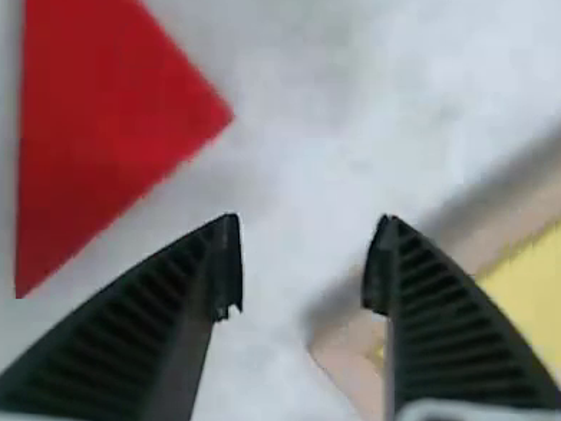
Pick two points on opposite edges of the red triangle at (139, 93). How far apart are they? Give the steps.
Real size ≈ 4.4 cm
Endpoints: (22, 89), (219, 96)
Size in the image = √((219 - 22)² + (96 - 89)²) = 197 px
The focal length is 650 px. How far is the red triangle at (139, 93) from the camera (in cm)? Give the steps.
Distance = focal length × real size / size in the image = 650 × 4.4 / 197 = 14.5 cm
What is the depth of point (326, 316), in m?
0.160
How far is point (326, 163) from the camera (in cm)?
15.2
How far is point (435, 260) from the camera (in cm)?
10.8
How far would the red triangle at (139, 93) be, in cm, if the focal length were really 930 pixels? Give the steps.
Distance = focal length × real size / size in the image = 930 × 4.4 / 197 = 20.8 cm
